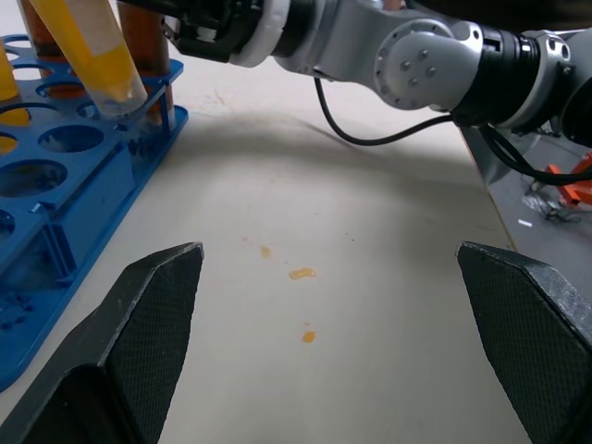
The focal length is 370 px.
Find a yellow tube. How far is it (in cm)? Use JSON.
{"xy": [83, 27], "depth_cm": 16.4}
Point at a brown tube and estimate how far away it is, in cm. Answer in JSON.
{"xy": [141, 23], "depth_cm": 22.7}
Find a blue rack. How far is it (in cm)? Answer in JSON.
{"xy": [77, 170], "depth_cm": 15.8}
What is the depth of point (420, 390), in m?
0.147
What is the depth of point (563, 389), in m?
0.062
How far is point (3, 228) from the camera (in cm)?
14.0
